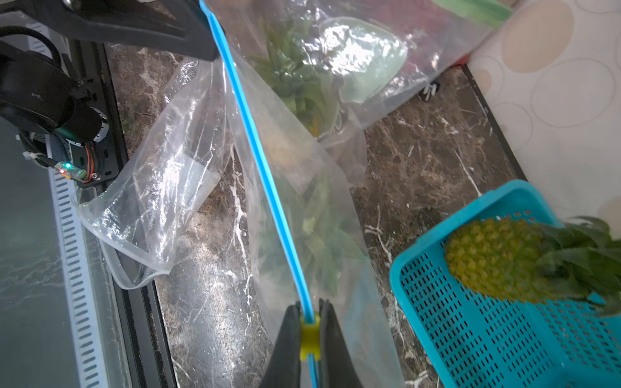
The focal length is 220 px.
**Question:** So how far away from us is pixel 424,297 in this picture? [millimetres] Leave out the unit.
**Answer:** 381

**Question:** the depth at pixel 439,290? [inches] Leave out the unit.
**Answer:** 15.3

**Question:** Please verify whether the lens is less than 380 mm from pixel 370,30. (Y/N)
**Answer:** Y

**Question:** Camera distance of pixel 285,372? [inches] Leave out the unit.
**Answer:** 2.4

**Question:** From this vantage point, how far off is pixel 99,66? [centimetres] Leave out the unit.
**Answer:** 42.8

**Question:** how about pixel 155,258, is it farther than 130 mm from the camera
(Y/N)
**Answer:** Y

